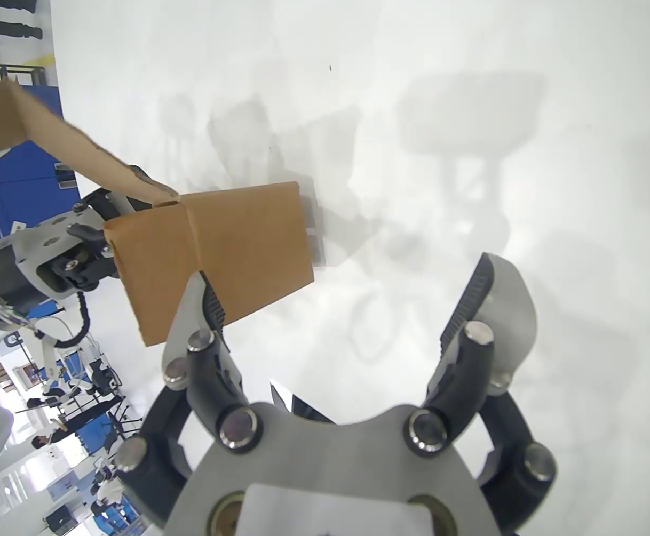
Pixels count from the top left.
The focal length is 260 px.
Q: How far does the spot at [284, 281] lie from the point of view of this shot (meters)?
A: roughly 0.188 m
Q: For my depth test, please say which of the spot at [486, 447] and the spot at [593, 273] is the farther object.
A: the spot at [486, 447]
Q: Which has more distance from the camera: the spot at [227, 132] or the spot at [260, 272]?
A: the spot at [227, 132]
